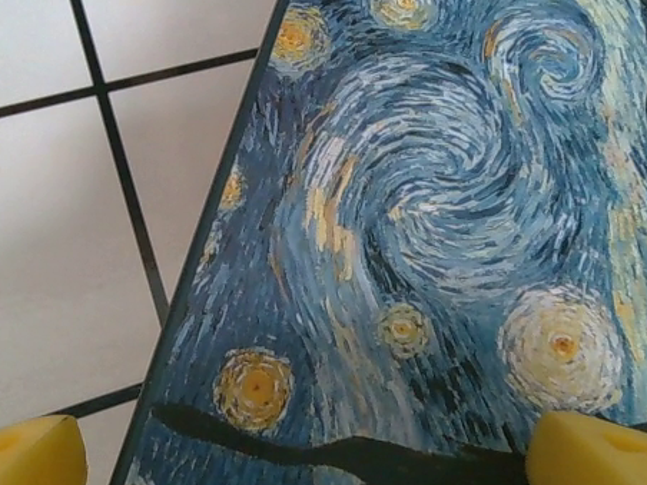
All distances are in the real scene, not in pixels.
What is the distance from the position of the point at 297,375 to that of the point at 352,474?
0.02m

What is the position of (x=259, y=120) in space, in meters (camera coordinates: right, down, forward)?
(-0.012, -0.022, 0.104)

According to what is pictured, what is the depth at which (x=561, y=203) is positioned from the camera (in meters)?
0.11

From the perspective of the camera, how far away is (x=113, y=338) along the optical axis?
0.529 feet

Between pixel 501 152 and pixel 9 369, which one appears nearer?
pixel 501 152

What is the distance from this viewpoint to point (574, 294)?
104mm

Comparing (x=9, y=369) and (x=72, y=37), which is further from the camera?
(x=72, y=37)

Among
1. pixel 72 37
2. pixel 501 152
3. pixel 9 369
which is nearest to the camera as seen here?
pixel 501 152

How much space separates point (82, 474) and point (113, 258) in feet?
0.28

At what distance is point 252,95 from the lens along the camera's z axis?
0.11 m

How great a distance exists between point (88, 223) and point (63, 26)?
0.07 meters

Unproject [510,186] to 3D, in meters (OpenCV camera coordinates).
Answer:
(0.036, -0.011, 0.110)

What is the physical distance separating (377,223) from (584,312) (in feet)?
0.13

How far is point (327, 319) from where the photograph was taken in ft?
0.32

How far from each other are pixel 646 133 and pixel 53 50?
0.18m

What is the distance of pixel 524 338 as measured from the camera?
100mm

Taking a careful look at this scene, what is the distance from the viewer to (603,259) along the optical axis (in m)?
0.11

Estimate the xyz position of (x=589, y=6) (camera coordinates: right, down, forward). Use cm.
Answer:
(5.7, -5.1, 12.3)

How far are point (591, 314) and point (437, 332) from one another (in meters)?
0.03

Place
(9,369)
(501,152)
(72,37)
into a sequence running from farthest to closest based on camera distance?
(72,37) → (9,369) → (501,152)

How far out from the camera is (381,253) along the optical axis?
10.1 cm

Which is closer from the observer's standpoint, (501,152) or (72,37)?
(501,152)

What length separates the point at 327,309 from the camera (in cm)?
9.7
